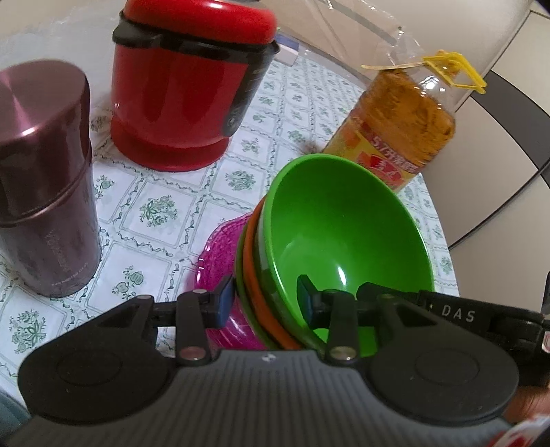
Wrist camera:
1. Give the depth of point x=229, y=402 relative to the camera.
around 4.4 centimeters
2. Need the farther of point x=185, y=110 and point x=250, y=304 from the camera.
point x=185, y=110
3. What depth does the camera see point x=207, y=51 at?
around 21.4 centimeters
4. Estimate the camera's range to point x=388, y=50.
around 124.0 centimeters
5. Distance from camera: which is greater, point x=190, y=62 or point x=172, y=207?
point x=172, y=207
